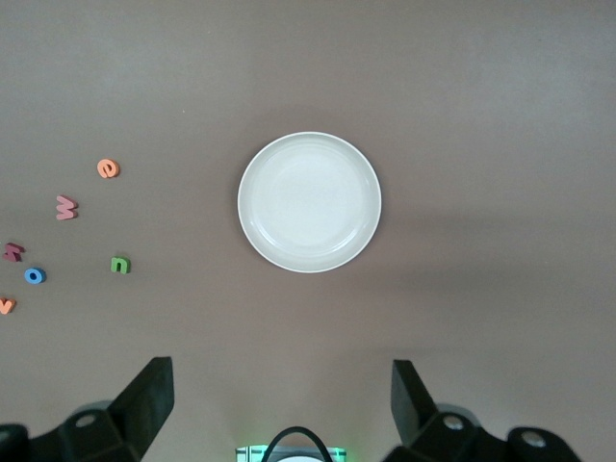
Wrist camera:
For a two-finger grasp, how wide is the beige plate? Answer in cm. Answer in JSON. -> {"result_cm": 20.0}
